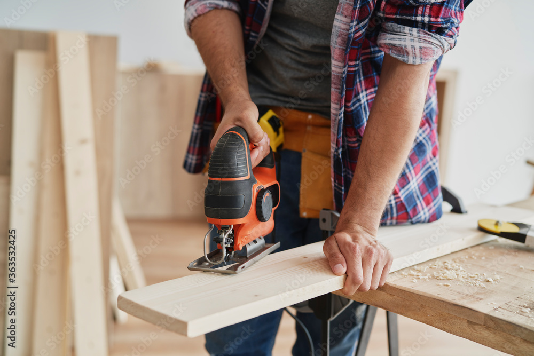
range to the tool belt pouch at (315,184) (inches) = 37
